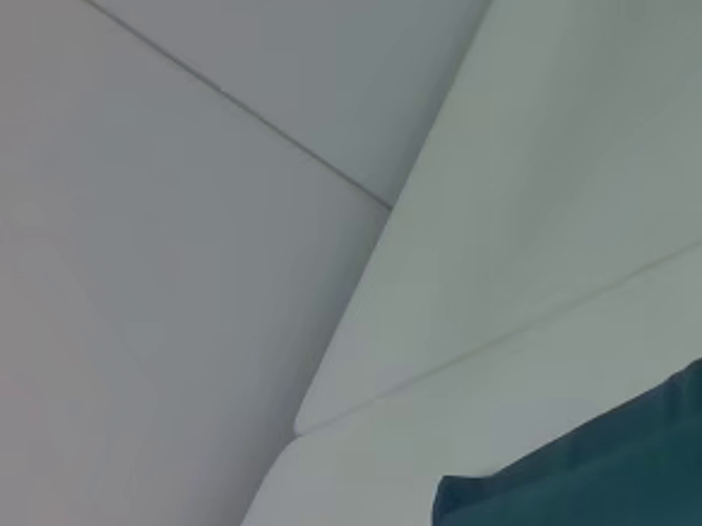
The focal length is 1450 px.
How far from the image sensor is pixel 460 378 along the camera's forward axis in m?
0.783

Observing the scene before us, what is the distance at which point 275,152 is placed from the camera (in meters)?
1.103

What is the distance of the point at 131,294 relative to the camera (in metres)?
1.028

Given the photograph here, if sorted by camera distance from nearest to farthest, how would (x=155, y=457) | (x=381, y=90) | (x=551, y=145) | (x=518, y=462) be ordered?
(x=518, y=462) → (x=551, y=145) → (x=155, y=457) → (x=381, y=90)

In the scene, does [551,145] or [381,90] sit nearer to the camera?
[551,145]

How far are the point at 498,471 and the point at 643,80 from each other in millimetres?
258

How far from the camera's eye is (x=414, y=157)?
3.803 feet

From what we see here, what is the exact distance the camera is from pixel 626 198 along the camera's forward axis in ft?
2.373

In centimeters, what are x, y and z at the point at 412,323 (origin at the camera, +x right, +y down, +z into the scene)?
(3.8, 3.8, 91.4)

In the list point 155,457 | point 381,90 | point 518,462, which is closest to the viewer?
point 518,462

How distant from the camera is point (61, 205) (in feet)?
3.355

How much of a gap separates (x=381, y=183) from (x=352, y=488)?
0.362m

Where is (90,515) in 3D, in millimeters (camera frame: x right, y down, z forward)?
(-167, 163, 980)

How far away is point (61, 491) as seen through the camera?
0.977m

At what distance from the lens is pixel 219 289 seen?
3.467ft

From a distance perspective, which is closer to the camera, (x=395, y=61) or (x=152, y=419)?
(x=152, y=419)

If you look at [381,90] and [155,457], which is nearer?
[155,457]

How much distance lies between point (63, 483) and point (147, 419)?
0.069m

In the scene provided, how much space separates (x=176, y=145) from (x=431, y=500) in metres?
0.433

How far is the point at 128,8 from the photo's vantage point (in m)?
1.077

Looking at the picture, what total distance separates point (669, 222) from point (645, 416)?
124mm

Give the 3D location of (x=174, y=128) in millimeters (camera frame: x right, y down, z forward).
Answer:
(-127, -98, 1072)

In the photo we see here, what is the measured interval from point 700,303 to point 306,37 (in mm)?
607
